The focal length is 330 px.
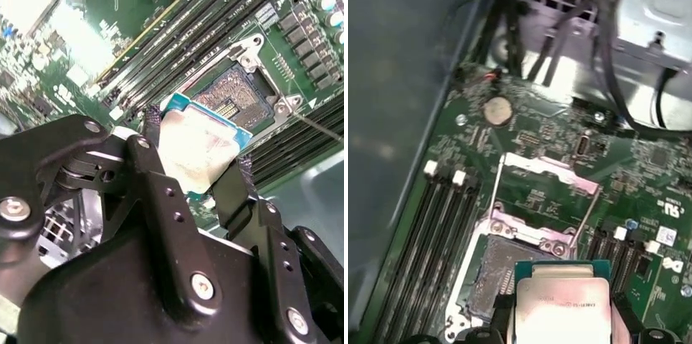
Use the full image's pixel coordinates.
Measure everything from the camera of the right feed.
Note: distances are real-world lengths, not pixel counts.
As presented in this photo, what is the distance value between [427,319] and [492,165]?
11.7 centimetres

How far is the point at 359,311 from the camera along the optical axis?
0.778ft

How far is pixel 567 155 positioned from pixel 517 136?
3.9 cm

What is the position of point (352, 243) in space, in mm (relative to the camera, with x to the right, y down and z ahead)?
(-95, 41, 194)

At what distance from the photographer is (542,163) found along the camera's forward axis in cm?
24.3

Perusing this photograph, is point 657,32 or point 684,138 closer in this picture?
point 657,32

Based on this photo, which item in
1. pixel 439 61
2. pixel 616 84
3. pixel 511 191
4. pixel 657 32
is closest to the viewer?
pixel 657 32

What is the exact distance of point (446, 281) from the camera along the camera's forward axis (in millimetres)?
238

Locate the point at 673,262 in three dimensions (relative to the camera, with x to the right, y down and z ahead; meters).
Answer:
(0.111, 0.065, 0.232)

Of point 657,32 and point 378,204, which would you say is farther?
point 378,204

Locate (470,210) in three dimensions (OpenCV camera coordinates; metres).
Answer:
(-0.035, 0.028, 0.238)

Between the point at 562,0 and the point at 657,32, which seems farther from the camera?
the point at 562,0

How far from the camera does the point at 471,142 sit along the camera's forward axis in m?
0.246

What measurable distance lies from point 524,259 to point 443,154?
0.310ft

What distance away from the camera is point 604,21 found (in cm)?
17.7

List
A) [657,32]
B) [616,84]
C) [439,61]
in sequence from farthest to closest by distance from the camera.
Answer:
1. [439,61]
2. [616,84]
3. [657,32]

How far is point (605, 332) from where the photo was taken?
0.146 metres

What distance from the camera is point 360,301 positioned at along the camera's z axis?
0.236 meters

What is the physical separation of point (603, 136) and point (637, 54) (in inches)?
3.16

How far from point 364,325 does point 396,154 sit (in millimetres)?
125

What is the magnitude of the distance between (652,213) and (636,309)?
6.9 centimetres

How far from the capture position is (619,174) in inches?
9.42

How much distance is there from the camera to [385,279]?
9.44 inches
